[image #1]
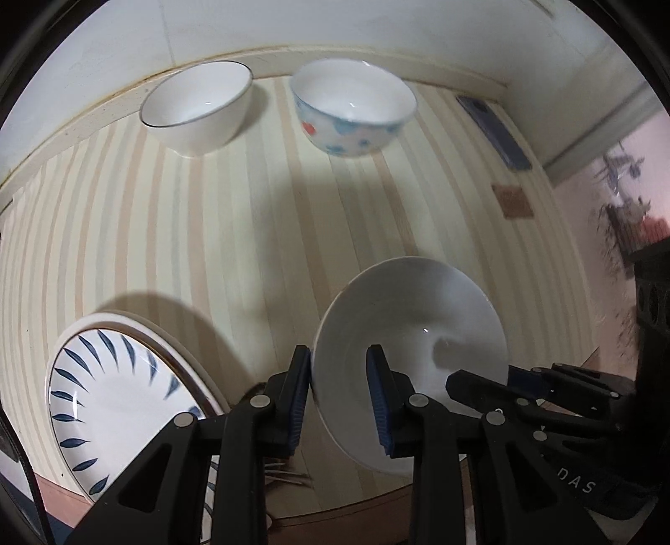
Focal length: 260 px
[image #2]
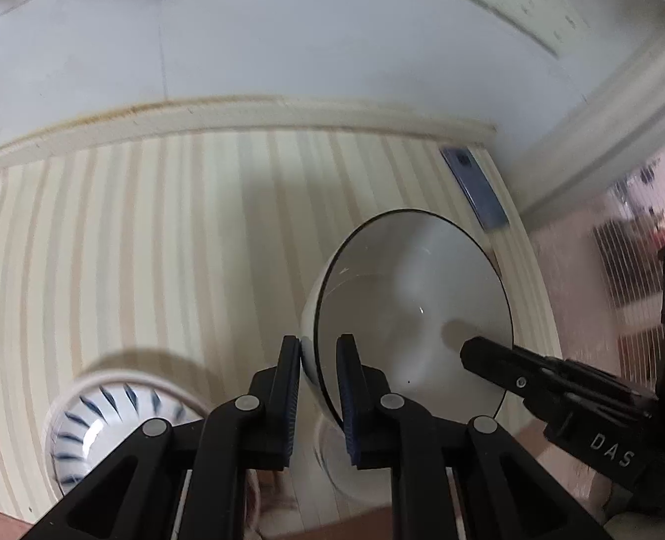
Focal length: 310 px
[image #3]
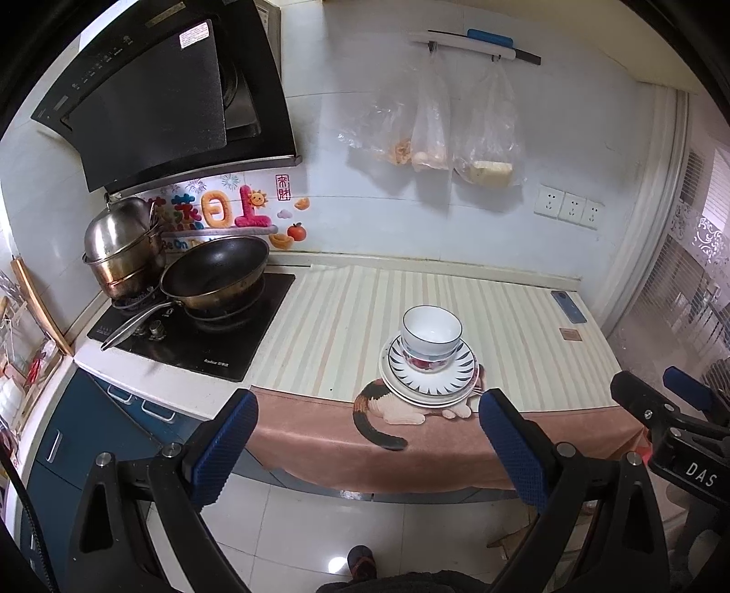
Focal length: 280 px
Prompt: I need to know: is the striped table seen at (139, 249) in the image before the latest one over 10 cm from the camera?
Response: yes

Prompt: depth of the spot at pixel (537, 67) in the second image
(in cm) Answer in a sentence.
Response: Seen from the camera, the spot at pixel (537, 67) in the second image lies at a depth of 32.3 cm.

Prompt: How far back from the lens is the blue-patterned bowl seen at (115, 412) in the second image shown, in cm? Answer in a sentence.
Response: Seen from the camera, the blue-patterned bowl seen at (115, 412) in the second image shown lies at a depth of 19.1 cm.

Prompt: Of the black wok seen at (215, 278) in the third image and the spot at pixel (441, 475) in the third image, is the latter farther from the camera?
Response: no

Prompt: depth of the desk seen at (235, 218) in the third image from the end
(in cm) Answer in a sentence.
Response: As far as I can tell, the desk seen at (235, 218) in the third image from the end is 19.6 cm from the camera.

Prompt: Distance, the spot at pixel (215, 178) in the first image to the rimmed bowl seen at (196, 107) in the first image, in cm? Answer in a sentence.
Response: The actual distance between the spot at pixel (215, 178) in the first image and the rimmed bowl seen at (196, 107) in the first image is close to 11.4 cm.

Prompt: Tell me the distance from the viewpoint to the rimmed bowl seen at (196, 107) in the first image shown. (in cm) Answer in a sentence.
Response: The rimmed bowl seen at (196, 107) in the first image shown appears at a camera distance of 20.6 cm.

